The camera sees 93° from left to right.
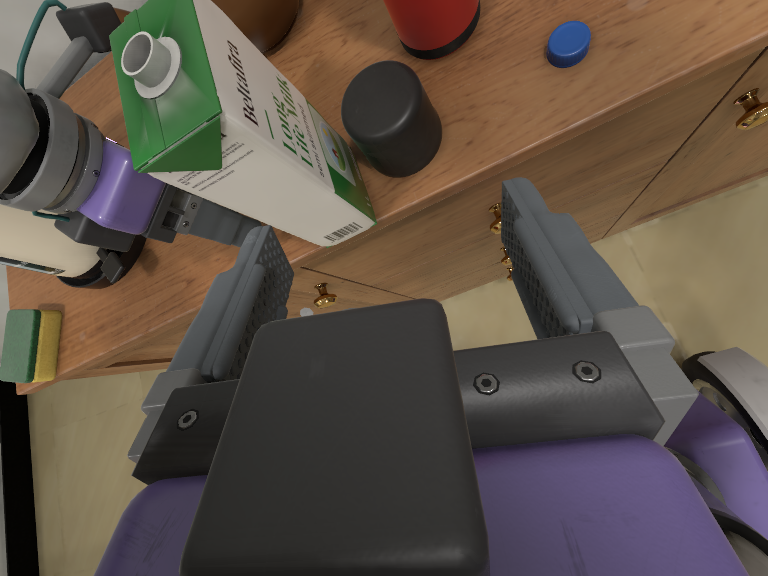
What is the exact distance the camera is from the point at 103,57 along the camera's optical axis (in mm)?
543

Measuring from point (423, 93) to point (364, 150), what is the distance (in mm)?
63

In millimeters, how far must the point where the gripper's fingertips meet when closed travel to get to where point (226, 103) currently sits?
99

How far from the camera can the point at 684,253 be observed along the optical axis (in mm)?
913

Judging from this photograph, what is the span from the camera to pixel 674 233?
3.035 ft

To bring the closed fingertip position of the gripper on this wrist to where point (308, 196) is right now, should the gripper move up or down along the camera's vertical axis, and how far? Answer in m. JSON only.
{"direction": "up", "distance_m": 0.040}

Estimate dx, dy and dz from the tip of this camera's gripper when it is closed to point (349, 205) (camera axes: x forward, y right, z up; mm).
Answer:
(130, -29, 41)

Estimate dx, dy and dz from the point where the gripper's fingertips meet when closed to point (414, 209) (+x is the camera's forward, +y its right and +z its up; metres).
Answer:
(0.186, 0.027, 0.050)

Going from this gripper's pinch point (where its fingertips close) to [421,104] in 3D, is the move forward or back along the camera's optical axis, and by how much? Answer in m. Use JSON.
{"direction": "forward", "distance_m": 0.118}

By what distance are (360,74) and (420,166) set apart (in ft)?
0.288

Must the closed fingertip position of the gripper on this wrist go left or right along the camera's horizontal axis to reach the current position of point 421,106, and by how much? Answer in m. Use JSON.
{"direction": "right", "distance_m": 0.027}

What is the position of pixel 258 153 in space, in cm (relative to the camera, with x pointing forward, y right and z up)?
(19.7, -6.8, 7.3)

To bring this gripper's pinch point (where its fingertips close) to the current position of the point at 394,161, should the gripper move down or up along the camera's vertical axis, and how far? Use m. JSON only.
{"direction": "up", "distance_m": 0.083}

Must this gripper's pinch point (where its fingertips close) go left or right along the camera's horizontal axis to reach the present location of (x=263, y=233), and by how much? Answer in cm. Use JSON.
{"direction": "left", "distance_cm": 5.1}

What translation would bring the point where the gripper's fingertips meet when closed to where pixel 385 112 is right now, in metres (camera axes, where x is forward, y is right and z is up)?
(0.120, -0.001, 0.109)

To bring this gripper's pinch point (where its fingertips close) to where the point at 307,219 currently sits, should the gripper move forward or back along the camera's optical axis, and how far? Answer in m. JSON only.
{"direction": "forward", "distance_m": 0.128}

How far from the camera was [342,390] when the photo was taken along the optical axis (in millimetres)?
47

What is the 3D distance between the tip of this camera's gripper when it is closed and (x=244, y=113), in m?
0.099

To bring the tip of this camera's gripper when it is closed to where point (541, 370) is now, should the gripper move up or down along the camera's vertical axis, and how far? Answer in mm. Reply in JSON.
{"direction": "down", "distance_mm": 40}

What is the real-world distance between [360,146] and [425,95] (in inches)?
2.51
